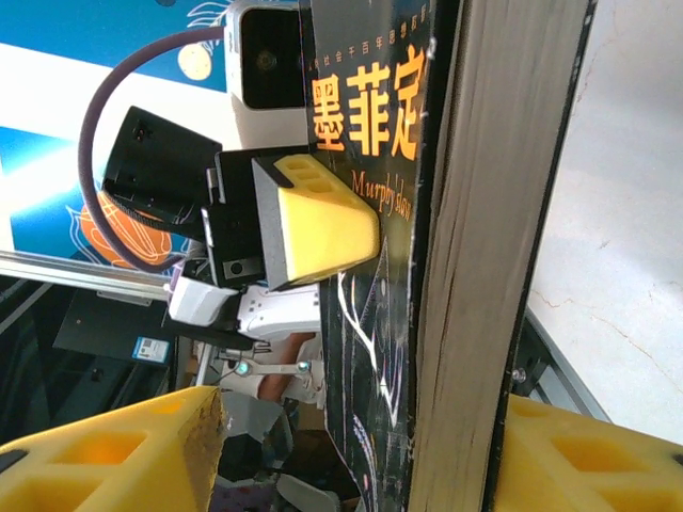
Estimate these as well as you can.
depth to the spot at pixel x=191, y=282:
0.370 meters
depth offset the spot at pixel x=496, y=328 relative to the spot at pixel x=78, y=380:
-3.987 meters
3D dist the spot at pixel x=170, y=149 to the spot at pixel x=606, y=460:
0.248 meters
